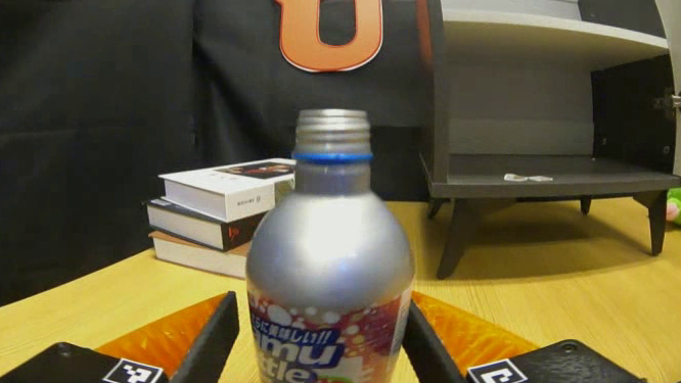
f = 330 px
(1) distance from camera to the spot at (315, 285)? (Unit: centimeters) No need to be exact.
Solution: approximately 10 cm
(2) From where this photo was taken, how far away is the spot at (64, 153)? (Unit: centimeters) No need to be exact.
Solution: approximately 56 cm
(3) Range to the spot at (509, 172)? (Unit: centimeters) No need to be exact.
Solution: approximately 38 cm
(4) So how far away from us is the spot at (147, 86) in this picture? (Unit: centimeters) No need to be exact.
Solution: approximately 68 cm
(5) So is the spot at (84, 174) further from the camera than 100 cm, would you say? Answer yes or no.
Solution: no
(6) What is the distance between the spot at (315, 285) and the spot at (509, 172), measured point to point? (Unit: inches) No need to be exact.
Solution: approximately 14 in
